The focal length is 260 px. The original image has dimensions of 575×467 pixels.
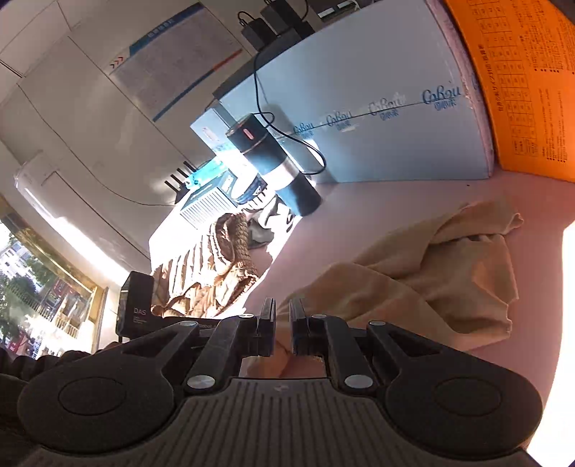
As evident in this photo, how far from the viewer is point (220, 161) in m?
1.121

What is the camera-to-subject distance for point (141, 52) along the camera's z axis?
1.722 metres

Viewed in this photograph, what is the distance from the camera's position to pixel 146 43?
5.602ft

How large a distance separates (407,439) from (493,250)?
288mm

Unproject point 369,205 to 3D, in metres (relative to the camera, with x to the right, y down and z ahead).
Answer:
(0.153, -0.058, 0.438)

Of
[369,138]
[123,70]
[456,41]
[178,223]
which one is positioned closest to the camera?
[456,41]

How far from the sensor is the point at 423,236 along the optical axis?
0.969 ft

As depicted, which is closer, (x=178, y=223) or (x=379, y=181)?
(x=379, y=181)

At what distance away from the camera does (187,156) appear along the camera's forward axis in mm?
2195

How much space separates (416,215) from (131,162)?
7.407 ft

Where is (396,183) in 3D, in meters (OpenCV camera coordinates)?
(0.203, -0.098, 0.427)

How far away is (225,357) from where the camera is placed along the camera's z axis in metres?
0.068

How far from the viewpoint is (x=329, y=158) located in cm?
48.4

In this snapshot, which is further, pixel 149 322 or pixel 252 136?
pixel 252 136

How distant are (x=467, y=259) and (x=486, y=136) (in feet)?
0.555

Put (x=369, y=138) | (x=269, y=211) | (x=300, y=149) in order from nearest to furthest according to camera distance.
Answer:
(x=369, y=138) → (x=300, y=149) → (x=269, y=211)

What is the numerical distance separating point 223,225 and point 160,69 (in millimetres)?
2145

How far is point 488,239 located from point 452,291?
8.5 cm

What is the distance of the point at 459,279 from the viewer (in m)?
0.237

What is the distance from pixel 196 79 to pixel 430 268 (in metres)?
2.486

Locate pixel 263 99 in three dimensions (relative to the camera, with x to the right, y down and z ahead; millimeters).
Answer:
(-27, -254, 442)

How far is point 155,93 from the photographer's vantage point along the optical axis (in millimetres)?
1917

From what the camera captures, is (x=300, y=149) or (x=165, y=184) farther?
(x=165, y=184)
